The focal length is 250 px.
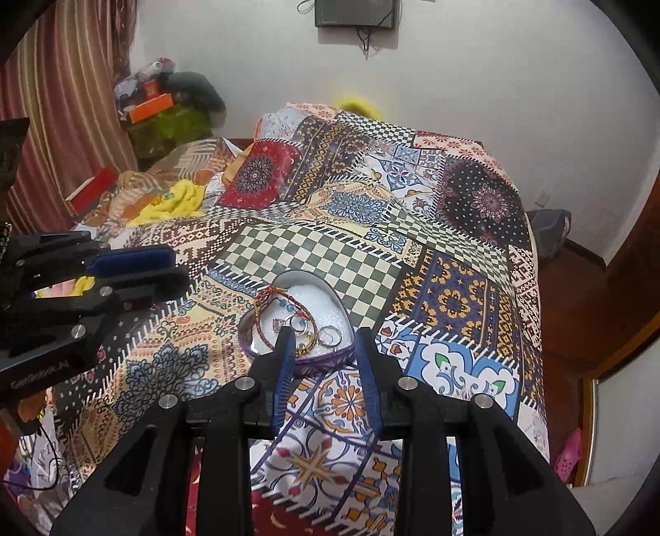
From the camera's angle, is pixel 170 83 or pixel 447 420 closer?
pixel 447 420

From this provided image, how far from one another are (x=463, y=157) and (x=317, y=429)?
27.07 inches

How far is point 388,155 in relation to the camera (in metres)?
0.602

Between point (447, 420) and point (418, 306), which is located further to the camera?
point (418, 306)

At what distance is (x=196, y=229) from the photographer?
33.6cm

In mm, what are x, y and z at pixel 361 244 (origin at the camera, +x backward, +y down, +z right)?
(-306, -34, 48)

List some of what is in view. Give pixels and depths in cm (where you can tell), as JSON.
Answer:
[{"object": "bed", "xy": [314, 248], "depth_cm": 30.3}, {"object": "bracelet", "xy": [285, 307]}, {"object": "heart box", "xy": [330, 289], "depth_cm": 24.1}]

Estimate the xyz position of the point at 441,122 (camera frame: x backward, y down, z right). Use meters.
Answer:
(-1.065, -0.794, 0.628)

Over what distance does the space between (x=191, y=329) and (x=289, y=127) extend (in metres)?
0.556

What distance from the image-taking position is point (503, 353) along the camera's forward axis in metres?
0.216

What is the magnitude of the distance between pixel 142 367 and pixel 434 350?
0.989ft

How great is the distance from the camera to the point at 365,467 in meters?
0.145

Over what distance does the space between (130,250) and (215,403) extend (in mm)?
109

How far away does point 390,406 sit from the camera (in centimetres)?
7.1

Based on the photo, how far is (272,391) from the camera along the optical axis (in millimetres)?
77

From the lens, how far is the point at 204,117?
138.8cm

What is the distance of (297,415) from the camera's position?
0.186 meters

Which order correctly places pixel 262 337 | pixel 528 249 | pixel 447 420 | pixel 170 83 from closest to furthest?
pixel 447 420 → pixel 262 337 → pixel 528 249 → pixel 170 83
